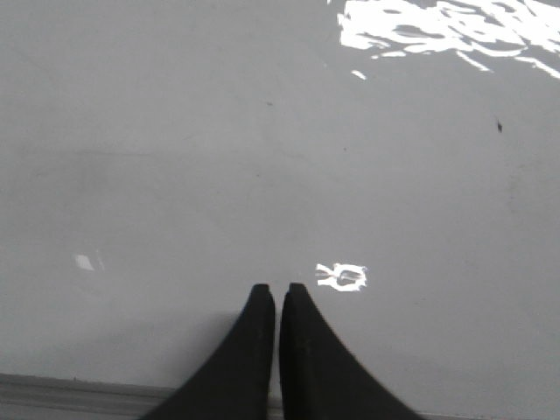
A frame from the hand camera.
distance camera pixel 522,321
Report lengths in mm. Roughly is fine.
around 139 millimetres
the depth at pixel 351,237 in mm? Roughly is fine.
around 142 millimetres
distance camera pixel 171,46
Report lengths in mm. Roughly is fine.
around 148 millimetres
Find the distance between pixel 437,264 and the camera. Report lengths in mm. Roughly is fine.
around 141 millimetres
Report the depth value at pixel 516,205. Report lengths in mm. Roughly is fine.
around 142 millimetres
